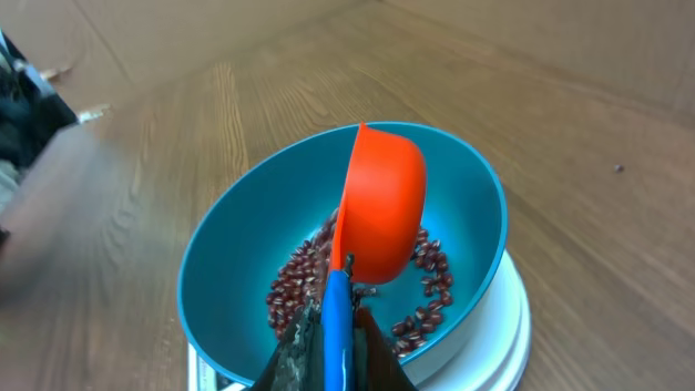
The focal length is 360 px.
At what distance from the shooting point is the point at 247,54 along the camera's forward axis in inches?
32.75

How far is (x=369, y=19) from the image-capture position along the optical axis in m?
0.779

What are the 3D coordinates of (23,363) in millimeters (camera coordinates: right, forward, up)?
(-286, 314, -149)

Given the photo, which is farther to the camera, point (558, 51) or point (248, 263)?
point (558, 51)

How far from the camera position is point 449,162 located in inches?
8.20

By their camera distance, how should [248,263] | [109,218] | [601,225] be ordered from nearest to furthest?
[248,263], [601,225], [109,218]

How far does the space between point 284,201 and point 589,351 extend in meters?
0.202

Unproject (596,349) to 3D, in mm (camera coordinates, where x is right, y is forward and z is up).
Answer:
(137, 197, -85)

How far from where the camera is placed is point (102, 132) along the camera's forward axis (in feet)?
2.389

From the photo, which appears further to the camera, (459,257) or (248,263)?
(248,263)

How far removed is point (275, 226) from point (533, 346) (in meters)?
0.175

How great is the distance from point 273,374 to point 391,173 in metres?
0.084

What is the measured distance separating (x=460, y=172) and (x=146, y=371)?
0.269 m

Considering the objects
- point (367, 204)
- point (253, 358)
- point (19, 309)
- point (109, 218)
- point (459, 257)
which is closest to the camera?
point (367, 204)

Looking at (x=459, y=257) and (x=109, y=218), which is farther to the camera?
(x=109, y=218)

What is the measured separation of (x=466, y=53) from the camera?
51.7cm

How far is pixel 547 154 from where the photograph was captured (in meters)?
0.320

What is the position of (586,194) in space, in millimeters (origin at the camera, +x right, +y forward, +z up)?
(183, 274, 1)

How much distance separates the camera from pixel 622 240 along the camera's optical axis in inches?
9.40

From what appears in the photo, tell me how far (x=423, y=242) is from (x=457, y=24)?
1.594 ft

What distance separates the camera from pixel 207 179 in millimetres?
459

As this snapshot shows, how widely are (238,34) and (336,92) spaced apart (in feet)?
1.375

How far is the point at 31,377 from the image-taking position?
0.983ft
